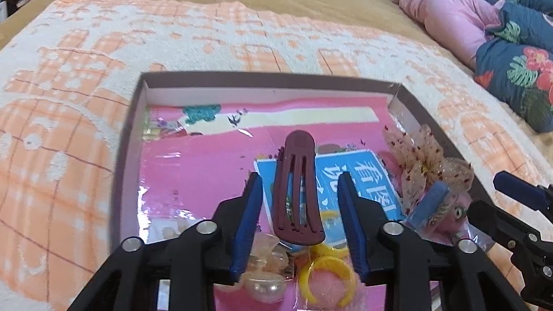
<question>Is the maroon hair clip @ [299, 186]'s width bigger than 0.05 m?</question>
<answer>no</answer>
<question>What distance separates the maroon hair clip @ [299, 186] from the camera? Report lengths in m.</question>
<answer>Depth: 0.178 m.</answer>
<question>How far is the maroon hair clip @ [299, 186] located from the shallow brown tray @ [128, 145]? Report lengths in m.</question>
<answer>Just about 0.126 m.</answer>
